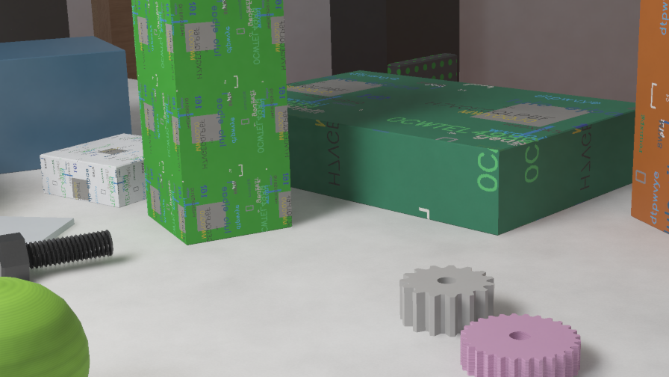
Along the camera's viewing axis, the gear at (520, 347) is 0.453 m out.
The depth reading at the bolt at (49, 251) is 0.595 m.
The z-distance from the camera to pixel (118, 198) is 0.732 m.
